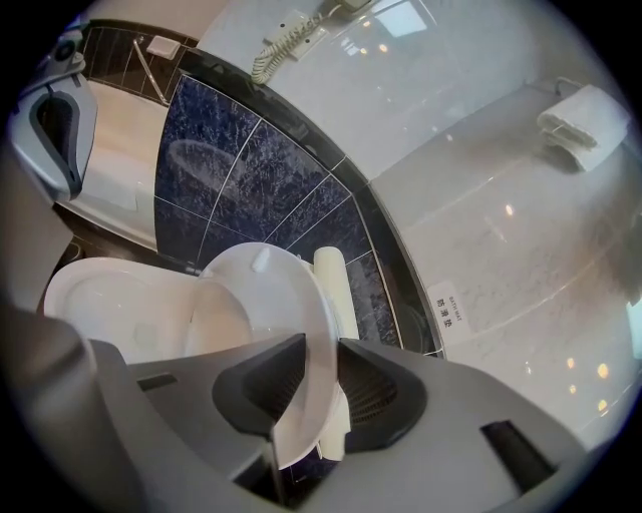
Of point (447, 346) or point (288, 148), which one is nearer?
point (447, 346)

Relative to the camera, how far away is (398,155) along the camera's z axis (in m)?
0.358

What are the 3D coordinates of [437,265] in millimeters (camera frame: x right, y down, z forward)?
(208, 7, 234)

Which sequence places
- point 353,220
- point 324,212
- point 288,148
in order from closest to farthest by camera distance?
point 288,148, point 353,220, point 324,212

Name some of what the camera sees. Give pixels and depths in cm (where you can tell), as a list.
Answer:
- seat (264,294)
- tank (332,285): 31.3 cm
- bowl (109,300)

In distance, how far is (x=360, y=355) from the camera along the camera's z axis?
79mm

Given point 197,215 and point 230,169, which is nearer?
point 230,169

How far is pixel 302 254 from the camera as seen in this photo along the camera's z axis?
1.874ft

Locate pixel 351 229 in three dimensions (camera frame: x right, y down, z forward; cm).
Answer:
(8.4, -8.9, 42.2)

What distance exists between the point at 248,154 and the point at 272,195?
14.4 cm

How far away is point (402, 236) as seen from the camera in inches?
11.91

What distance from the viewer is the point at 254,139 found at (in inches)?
11.66

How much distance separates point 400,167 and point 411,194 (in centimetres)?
11.4

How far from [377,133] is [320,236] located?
0.357 meters

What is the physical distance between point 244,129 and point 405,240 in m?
0.453

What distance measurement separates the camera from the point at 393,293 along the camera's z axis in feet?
0.915

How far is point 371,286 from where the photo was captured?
321 millimetres

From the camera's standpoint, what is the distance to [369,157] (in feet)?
1.204
